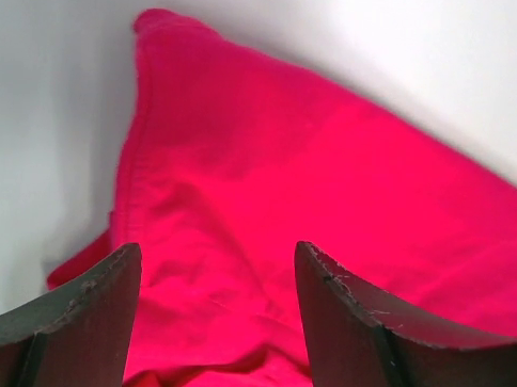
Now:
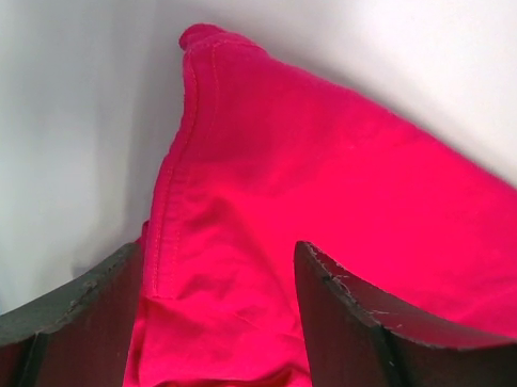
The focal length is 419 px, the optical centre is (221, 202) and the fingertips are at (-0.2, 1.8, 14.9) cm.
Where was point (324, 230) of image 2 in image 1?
[294, 213]
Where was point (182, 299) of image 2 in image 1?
[152, 286]
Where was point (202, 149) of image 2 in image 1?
[161, 134]
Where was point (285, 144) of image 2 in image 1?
[245, 126]
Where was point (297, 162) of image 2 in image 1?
[259, 144]
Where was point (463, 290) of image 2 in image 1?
[431, 263]
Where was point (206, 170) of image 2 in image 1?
[168, 155]
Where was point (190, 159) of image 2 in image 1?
[150, 144]
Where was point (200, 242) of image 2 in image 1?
[166, 227]
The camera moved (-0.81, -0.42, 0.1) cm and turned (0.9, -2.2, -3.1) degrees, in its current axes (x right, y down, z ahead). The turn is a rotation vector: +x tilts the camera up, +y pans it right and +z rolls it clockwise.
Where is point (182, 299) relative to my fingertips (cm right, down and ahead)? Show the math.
In image 1: (152, 286)
Lens distortion: small
With the camera's turn undone = (152, 286) rotated by (-0.9, 2.2, 3.1) degrees = (164, 289)
Shift in x = 164 - 182 = -18 px
Pixels from centre = 164 - 221 = -57 px
Depth = (focal length × move right - pixels from centre × move ahead) / shift = (419 × (-0.81) - (-57) × 0.1) / (-18) = (-339.39 - (-5.7)) / (-18) = -333.69 / (-18) = 18.5 cm
Right of the camera = (x - centre x) × depth / focal length = (182 - 221) × 18.5 / 419 = -1.7 cm
Down from the camera = (y - centre y) × depth / focal length = (299 - 202) × 18.5 / 419 = 4.3 cm
Offset = (right, down, depth) - fingertips = (-1.7, 4.3, 18.5) - (-0.2, 1.8, 14.9) = (-1.5, 2.5, 3.6) cm
Would closing now pinch that exact spot? no
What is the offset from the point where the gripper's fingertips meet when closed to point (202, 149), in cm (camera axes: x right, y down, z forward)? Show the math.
In image 1: (161, 134)
Lens distortion: small
With the camera's turn undone = (161, 134) rotated by (-0.9, 2.2, 3.1) degrees = (181, 138)
Shift in x = 181 - 202 = -21 px
Pixels from centre = 181 - 221 = -40 px
Depth = (focal length × move right - pixels from centre × move ahead) / shift = (419 × (-0.81) - (-40) × 0.1) / (-21) = (-339.39 - (-4)) / (-21) = -335.39 / (-21) = 16.0 cm
Right of the camera = (x - centre x) × depth / focal length = (202 - 221) × 16.0 / 419 = -0.7 cm
Down from the camera = (y - centre y) × depth / focal length = (149 - 202) × 16.0 / 419 = -2.0 cm
Offset = (right, down, depth) - fingertips = (-0.7, -2.0, 16.0) - (-0.2, 1.8, 14.9) = (-0.5, -3.8, 1.1) cm
Would closing now pinch that exact spot? no
